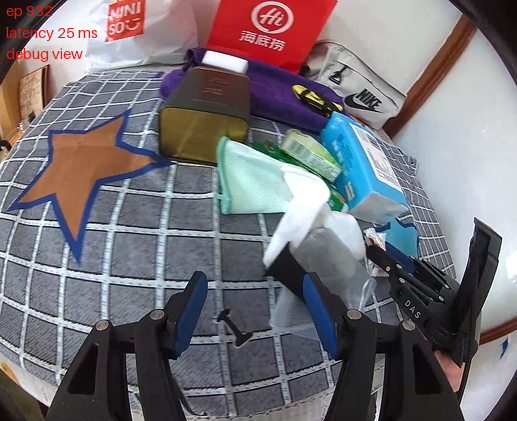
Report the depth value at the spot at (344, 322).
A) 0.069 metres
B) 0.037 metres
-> A
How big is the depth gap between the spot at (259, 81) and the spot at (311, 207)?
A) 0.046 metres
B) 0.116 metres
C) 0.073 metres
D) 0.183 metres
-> D
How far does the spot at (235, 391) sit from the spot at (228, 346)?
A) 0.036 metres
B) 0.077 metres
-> A
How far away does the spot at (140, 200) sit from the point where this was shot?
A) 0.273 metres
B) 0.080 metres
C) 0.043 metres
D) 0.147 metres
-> D
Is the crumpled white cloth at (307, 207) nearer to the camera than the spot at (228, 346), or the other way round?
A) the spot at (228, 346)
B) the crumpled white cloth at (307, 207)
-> A
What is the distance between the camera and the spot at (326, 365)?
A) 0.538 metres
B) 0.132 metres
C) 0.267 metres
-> B
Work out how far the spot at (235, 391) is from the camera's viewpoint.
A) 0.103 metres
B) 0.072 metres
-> A
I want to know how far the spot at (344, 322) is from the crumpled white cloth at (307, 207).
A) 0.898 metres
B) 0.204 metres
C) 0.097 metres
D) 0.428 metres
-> C
